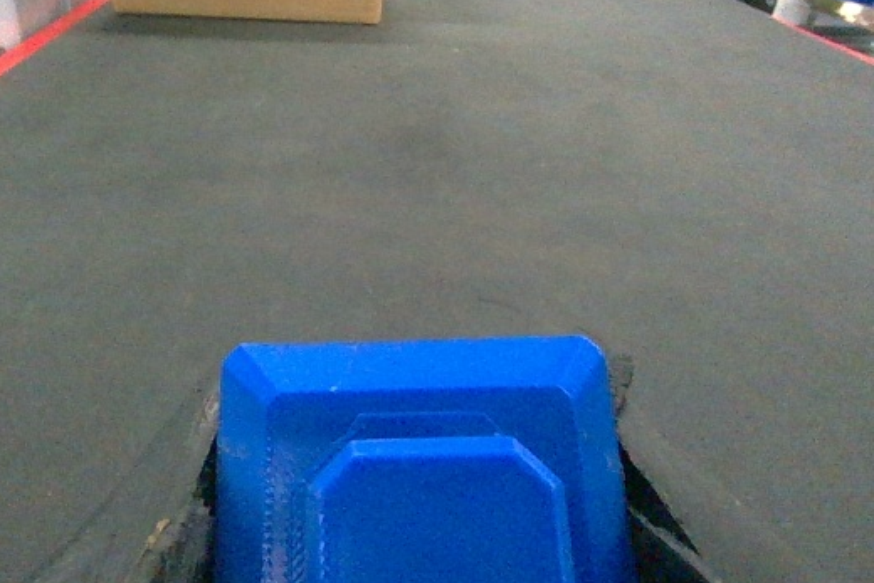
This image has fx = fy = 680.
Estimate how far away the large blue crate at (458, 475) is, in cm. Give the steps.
Physical size ≈ 4.3 cm
Opposite edges: (217, 475), (621, 475)
Size in the image = 621 - 217 = 404 px
Distance = focal length · physical size / size in the image = 680 · 4.3 / 404 = 7.2 cm
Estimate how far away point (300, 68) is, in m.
0.944
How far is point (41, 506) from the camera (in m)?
0.334
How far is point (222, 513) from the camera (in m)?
0.069
